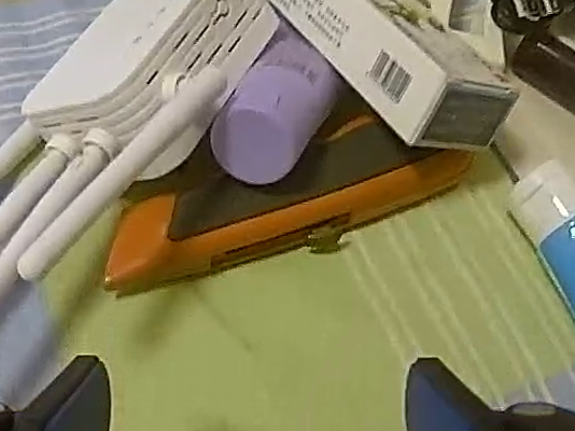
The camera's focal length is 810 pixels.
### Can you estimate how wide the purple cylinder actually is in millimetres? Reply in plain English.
28 millimeters

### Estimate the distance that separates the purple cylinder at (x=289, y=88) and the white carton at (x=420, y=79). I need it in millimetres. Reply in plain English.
42 millimeters or so.

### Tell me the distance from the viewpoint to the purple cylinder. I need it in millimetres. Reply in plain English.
Maybe 254 millimeters.

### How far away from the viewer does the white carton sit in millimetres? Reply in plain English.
It's about 244 millimeters away.

